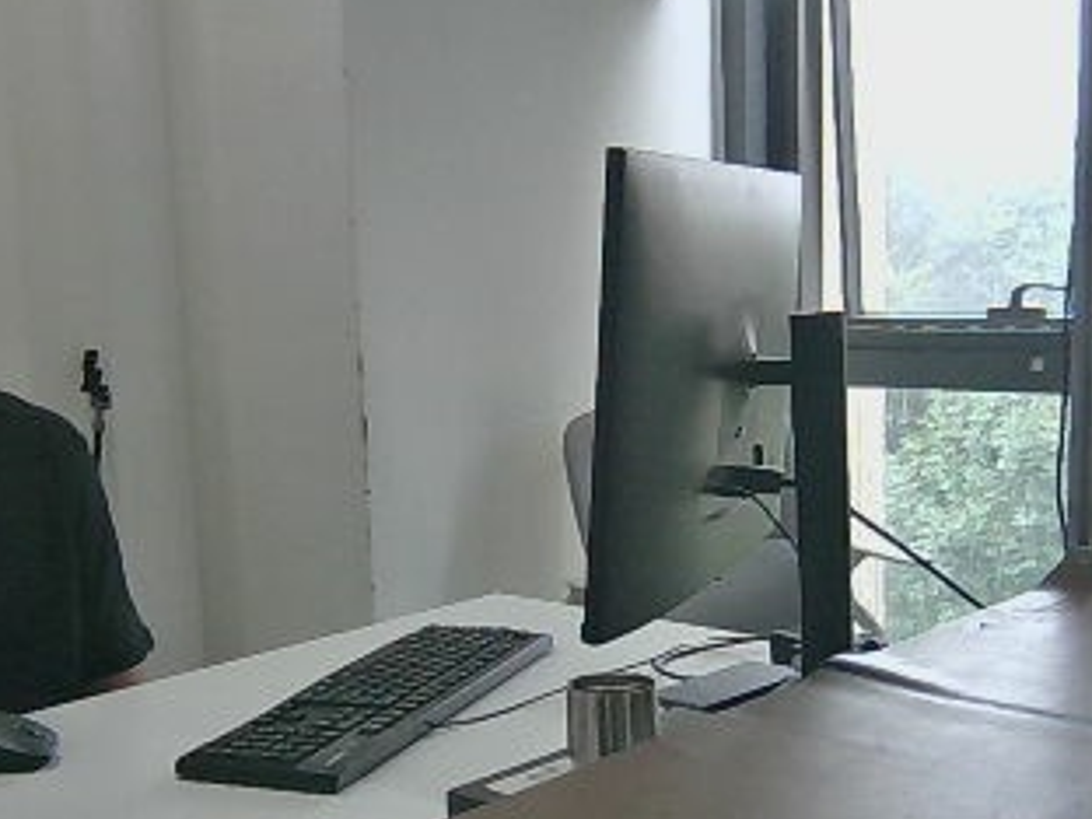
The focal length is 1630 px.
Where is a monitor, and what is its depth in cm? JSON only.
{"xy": [698, 232], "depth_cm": 115.2}
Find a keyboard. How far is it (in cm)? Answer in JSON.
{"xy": [365, 712], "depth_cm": 134.7}
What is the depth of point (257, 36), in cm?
247.9
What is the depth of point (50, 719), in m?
1.429
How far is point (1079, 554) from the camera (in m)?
1.361
